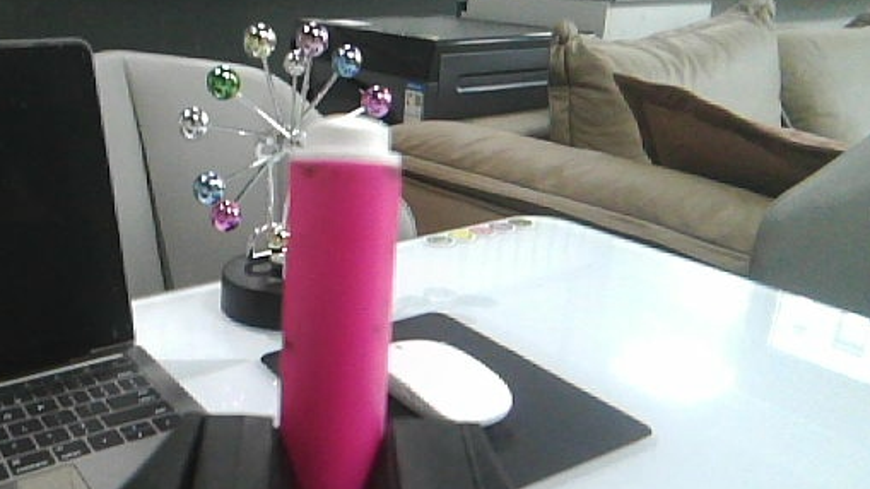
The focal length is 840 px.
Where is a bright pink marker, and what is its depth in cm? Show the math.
Location: (346, 175)
Edges: (280, 425), (383, 432)
Span in the image = sqrt((383 - 280)^2 + (432 - 425)^2) = 103 px
Physical span: about 1.3 cm
Depth = focal length * physical span / span in the image = 840 * 1.3 / 103 = 10.6 cm
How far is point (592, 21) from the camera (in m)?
2.13
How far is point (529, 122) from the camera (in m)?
1.85
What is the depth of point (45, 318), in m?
0.55
